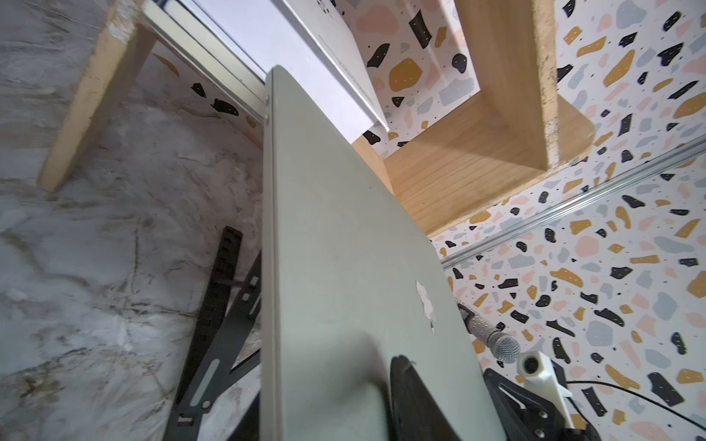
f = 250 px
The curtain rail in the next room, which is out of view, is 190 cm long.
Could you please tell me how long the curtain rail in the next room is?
190 cm
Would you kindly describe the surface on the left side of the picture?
A white and grey marble-patterned surface
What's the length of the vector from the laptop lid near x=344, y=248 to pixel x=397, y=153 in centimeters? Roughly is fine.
42 centimetres
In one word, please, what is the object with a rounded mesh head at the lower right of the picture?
Microphone
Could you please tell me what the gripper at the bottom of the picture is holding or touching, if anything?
A closed silver laptop
